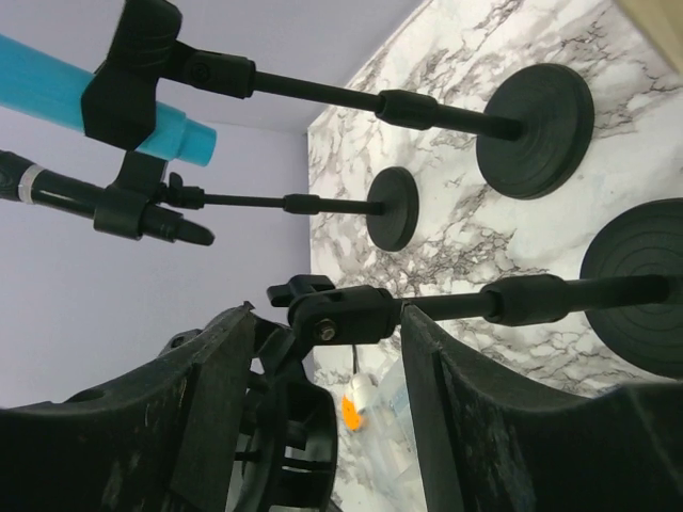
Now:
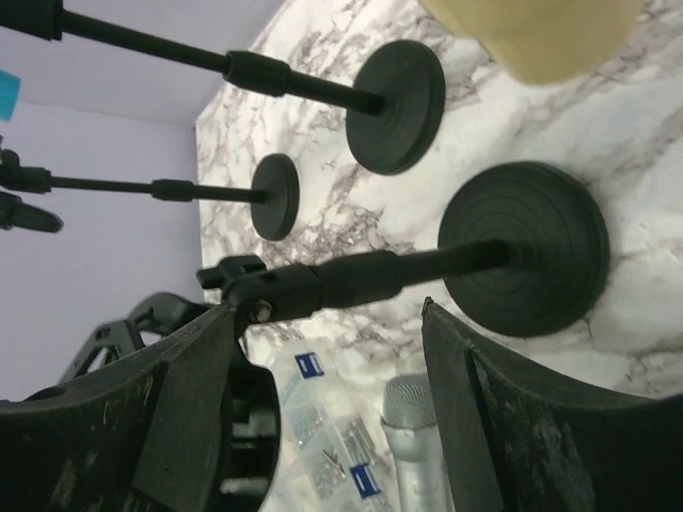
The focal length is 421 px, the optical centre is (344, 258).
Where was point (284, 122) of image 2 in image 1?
[404, 136]
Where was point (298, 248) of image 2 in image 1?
[415, 260]
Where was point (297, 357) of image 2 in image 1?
hidden
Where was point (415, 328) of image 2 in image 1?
[544, 353]
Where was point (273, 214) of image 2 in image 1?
[391, 226]
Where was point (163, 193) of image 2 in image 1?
[294, 207]
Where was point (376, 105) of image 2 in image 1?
[513, 130]
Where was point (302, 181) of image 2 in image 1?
[422, 196]
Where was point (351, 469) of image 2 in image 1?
hidden
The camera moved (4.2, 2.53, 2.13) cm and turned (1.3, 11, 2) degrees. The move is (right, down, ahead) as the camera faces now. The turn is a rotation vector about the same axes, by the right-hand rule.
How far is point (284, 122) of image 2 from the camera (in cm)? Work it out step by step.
In image 1: (404, 136)
Lens distortion: small
Without the rotation = (404, 136) rotated by (-1.3, -11, -2) degrees = (319, 147)
Disparity in x = 319 - 284 = 35 px
Pixels from centre = 319 - 344 = -25 px
Depth = (focal length * move right - pixels from centre * move ahead) / disparity = (421 * 4.2 - (-25) * 2.13) / 35 = (1768.2 - (-53.25)) / 35 = 1821.45 / 35 = 52.0 cm
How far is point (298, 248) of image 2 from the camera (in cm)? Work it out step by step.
In image 1: (415, 260)
Lens distortion: small
Without the rotation = (415, 260) rotated by (-1.3, -11, -2) degrees = (334, 268)
Disparity in x = 334 - 298 = 36 px
Pixels from centre = 334 - 344 = -10 px
Depth = (focal length * move right - pixels from centre * move ahead) / disparity = (421 * 4.2 - (-10) * 2.13) / 36 = (1768.2 - (-21.3)) / 36 = 1789.5 / 36 = 49.7 cm
